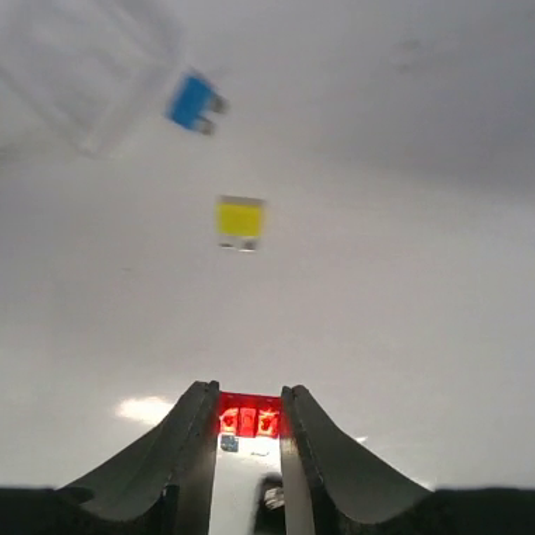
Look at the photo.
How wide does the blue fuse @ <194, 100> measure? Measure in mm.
18 millimetres

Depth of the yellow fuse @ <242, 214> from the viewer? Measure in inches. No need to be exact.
9 inches

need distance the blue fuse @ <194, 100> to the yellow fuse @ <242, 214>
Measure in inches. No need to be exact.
2 inches

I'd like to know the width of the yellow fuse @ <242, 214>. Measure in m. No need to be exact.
0.02 metres

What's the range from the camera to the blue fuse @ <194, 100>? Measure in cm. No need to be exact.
22 centimetres

